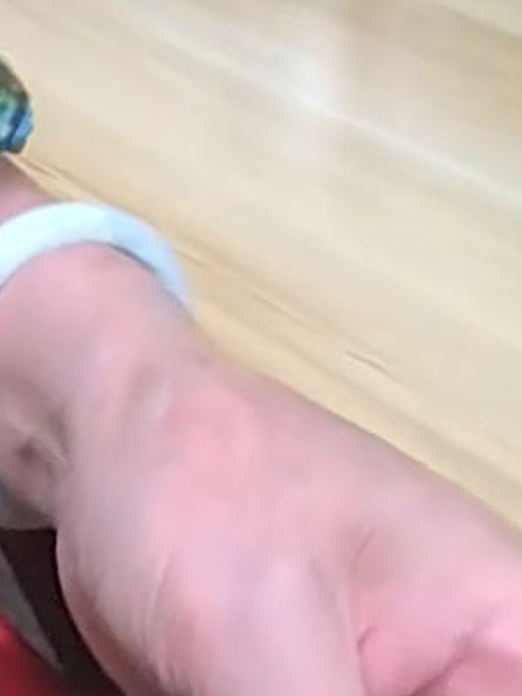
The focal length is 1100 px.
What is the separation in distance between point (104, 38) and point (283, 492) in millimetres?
371

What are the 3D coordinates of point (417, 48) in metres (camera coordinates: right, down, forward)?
(0.071, -0.136, 0.482)

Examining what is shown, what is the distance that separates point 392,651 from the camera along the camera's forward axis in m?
0.16

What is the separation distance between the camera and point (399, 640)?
16.3cm

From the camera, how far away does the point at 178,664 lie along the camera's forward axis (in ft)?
0.52

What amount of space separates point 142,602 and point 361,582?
0.03 meters

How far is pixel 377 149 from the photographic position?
44.3 centimetres

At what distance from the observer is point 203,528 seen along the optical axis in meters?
0.16

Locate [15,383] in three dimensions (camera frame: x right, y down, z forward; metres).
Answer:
(-0.047, 0.006, 0.220)

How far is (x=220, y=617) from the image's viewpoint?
0.514ft

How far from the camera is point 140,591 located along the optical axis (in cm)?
16.3

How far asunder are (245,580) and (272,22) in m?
0.39

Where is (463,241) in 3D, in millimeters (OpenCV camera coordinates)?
(75, -39, 405)

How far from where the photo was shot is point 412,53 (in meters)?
0.48

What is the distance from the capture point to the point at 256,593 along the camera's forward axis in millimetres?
157
